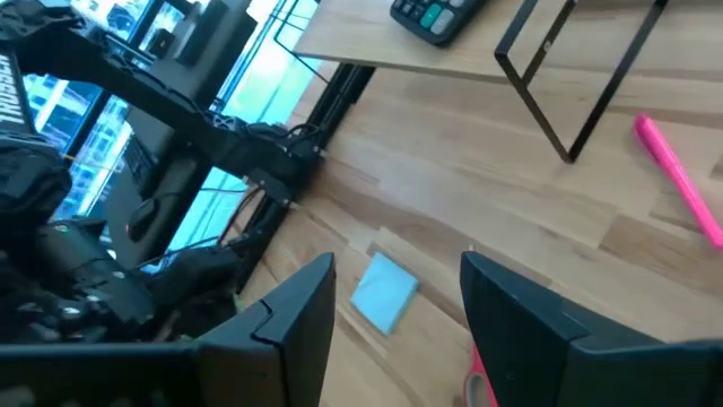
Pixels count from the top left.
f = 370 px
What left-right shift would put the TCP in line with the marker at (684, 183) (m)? 0.25m right, more or less.
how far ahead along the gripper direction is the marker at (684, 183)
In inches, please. It's 8in.
